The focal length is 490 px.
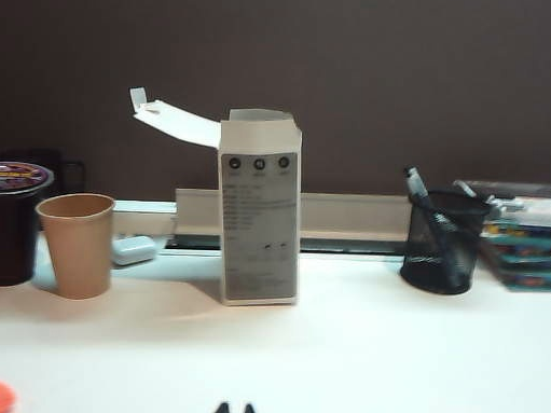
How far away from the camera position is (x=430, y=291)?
549mm

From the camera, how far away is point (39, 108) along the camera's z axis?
0.689m

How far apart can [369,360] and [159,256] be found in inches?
11.96

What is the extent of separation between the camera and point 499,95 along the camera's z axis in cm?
69.3

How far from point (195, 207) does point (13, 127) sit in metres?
0.273

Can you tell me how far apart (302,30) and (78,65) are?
11.94 inches

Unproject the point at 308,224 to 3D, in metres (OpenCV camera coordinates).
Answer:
(0.050, 0.027, 0.729)

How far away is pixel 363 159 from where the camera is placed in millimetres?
722

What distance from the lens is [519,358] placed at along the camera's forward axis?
0.437 metres

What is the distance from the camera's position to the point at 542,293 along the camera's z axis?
55.9 cm

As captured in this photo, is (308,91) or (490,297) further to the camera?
(308,91)

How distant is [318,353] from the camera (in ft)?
1.415

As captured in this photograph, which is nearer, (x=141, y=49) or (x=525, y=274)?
(x=525, y=274)

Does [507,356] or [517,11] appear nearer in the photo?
[507,356]

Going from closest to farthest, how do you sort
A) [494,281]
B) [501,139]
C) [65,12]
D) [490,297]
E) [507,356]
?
[507,356] < [490,297] < [494,281] < [65,12] < [501,139]

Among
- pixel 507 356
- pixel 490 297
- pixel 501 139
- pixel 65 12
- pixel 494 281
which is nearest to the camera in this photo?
pixel 507 356

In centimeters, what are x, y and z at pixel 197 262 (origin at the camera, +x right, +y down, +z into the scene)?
(-9.5, 6.9, 59.8)

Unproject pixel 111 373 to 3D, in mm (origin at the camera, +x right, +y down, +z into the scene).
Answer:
(-132, 135, 395)

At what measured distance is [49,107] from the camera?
0.689m

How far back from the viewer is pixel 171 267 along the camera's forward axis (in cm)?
58.2

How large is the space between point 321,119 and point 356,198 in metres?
0.126

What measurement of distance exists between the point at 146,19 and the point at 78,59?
107 mm

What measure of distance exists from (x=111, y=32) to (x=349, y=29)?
31.3 cm
